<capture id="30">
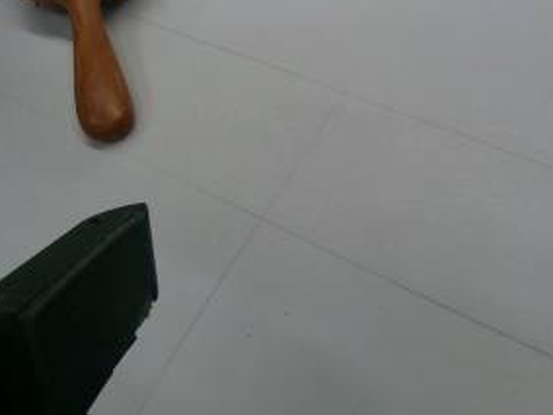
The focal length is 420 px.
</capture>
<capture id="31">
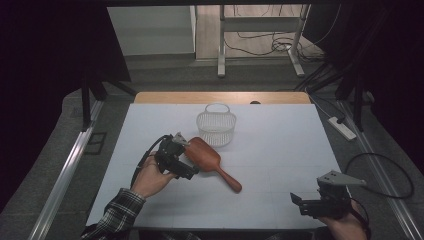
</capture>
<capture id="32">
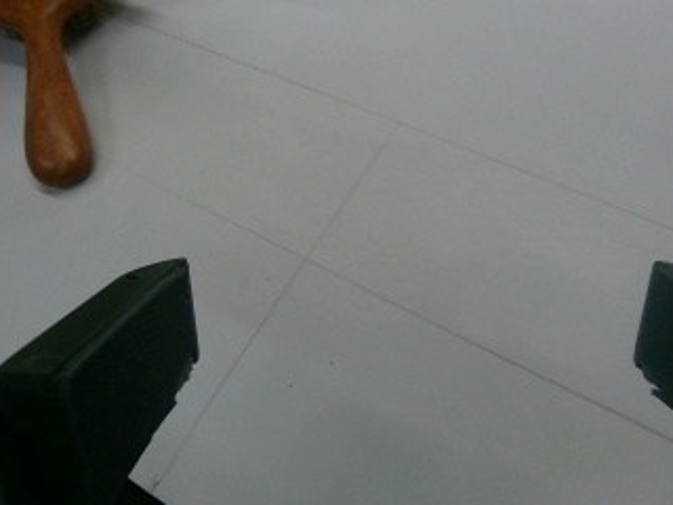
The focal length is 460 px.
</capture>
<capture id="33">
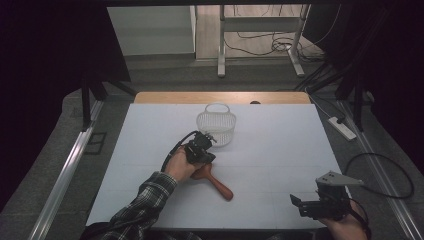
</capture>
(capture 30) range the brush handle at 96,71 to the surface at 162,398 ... 17.7 centimeters
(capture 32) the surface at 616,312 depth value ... 18.5 centimeters
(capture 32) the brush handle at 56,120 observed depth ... 24.1 centimeters
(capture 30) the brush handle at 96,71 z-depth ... 24.7 centimeters
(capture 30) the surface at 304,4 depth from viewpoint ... 28.4 centimeters
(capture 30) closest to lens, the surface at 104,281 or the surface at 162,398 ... the surface at 104,281
